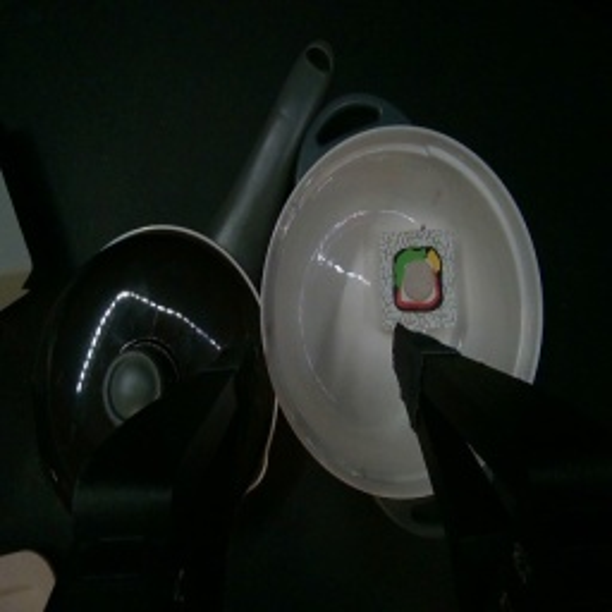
At which pixel can you see a small roll, and how far away, in cm? <419, 278>, 18.5 centimeters
